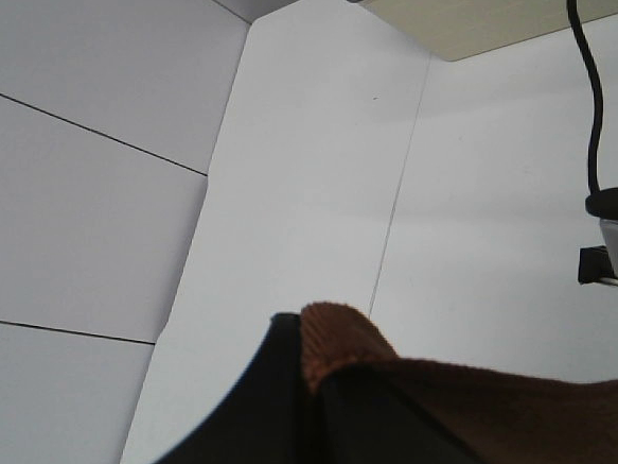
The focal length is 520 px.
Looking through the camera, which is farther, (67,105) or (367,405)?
(67,105)

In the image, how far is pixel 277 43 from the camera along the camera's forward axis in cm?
116.1

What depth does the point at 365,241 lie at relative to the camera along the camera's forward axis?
802 millimetres

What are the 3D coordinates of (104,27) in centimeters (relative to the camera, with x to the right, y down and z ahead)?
(-39.3, -39.4, 99.5)

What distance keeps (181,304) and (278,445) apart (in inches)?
43.60

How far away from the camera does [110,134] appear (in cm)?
101.6

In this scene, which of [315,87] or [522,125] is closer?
[522,125]

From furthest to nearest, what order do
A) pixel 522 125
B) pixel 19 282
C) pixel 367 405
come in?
pixel 19 282, pixel 522 125, pixel 367 405

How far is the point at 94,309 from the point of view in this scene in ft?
3.337

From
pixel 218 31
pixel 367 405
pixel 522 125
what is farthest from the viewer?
pixel 218 31

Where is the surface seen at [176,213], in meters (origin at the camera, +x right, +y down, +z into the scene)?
(-0.285, -0.039, 1.120)

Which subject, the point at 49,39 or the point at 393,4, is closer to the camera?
the point at 393,4

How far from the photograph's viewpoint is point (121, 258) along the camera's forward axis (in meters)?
1.046

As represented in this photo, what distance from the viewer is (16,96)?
35.58 inches

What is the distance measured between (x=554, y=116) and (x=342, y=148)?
0.359 metres

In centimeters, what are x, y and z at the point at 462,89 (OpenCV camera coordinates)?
(21.7, -20.1, 73.9)

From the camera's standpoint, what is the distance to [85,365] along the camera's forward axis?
1.014 metres

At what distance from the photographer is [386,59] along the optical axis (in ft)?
2.864

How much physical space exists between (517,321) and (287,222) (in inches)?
18.37

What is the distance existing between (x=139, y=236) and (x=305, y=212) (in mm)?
371

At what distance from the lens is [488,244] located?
65.0 cm

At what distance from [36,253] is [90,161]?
19.4 centimetres

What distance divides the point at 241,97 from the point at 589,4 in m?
0.783
